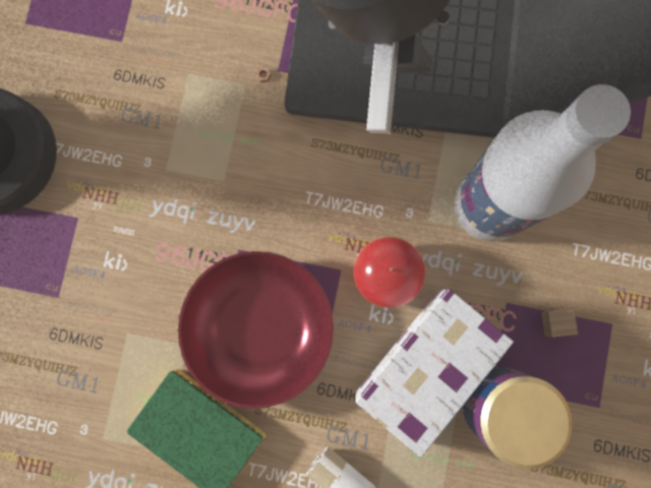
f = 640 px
Prompt: Judge whether the bottle @ (538, 165) lies more than 620 mm away from the camera. Yes or no?
Response: No.

Prompt: Depth ordering question: the battery @ (336, 472) in front of the can @ (519, 418) relative to the camera? Yes or no?
Response: No.

Prompt: How far away from the viewer does pixel (563, 413) sit?
Response: 512 mm.

Prompt: depth check: pixel (321, 82) beyond pixel (474, 318)? Yes or no?
Response: Yes.

